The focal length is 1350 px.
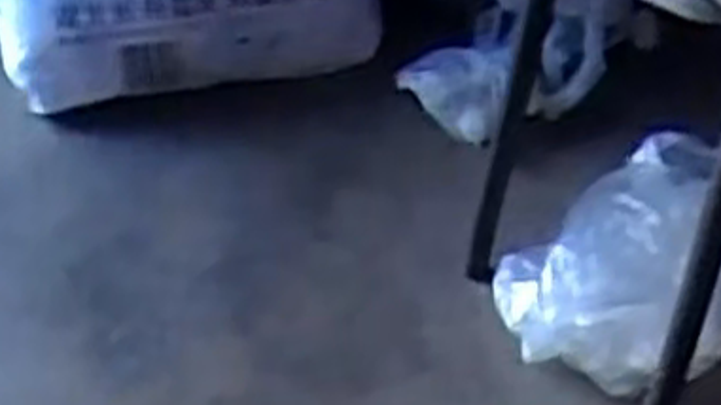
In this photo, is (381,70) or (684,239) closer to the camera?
(684,239)

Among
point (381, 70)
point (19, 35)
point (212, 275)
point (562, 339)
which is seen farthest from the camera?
point (381, 70)

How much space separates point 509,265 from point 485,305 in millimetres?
50

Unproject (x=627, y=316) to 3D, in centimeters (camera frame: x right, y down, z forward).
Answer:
(22.9, 9.8, 114.6)

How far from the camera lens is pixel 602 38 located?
1.583 m

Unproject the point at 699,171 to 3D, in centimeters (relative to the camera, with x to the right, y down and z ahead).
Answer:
(33.1, -3.1, 130.3)

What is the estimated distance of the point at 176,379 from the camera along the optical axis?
1188 millimetres

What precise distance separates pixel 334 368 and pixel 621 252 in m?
0.274

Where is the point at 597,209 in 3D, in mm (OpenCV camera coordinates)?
(210, 6, 1191)

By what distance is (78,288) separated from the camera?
4.241 feet

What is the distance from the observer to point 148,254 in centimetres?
136.2

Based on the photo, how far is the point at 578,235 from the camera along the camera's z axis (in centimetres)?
114.6

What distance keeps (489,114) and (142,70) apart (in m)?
0.389

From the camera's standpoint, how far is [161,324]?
1288 millimetres

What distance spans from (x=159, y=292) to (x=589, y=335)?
0.432m

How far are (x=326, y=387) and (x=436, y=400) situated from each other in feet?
0.317

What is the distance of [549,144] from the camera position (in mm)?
1549

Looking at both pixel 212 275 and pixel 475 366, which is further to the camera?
pixel 212 275

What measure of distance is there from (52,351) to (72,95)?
15.58 inches

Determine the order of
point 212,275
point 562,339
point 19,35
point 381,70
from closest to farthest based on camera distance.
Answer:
point 562,339, point 212,275, point 19,35, point 381,70

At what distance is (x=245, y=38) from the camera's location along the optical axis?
63.95 inches

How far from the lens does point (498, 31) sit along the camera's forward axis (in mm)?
1622
